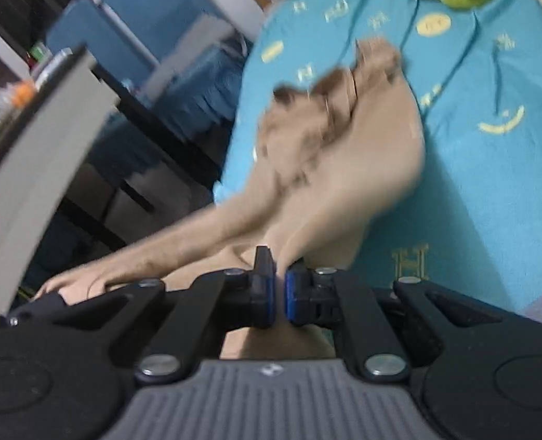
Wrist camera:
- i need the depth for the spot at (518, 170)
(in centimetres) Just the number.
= 35.8
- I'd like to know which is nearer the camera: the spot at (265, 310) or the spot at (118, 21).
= spot at (265, 310)
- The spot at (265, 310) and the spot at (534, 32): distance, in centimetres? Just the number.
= 61.9
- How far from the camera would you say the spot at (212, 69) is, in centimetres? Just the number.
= 124.9
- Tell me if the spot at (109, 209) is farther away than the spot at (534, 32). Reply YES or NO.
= YES
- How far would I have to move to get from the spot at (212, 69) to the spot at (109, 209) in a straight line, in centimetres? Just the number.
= 121.3
